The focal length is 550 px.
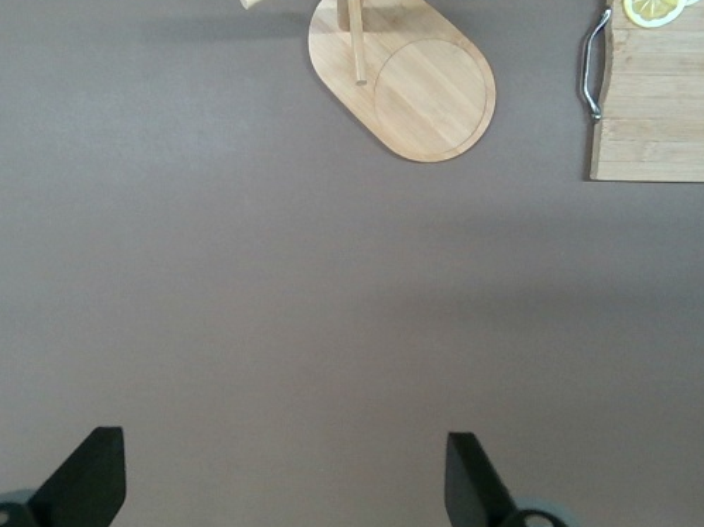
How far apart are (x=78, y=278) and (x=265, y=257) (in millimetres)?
218

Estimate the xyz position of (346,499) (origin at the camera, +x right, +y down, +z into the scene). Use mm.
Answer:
(-8, 289, 673)

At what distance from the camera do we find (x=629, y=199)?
61.8 cm

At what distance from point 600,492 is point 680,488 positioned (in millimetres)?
97

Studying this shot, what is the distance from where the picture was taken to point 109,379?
0.63m

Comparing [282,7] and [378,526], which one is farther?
[378,526]

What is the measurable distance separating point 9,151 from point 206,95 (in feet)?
0.76

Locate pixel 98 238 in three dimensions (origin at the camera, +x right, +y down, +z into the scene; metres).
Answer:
(-0.287, -0.028, 0.601)

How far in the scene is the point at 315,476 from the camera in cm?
66.5

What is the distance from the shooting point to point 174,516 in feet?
2.19

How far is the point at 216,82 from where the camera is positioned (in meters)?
0.58

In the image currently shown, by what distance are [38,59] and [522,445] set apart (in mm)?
704

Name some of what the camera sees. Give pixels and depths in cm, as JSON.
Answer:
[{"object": "rack", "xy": [401, 81], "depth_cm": 57.4}]

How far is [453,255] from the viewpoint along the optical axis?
0.62 meters

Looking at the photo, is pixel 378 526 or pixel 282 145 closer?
pixel 282 145

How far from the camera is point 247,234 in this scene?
60.8 centimetres

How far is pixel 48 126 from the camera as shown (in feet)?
1.89

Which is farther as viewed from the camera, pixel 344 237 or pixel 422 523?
pixel 422 523
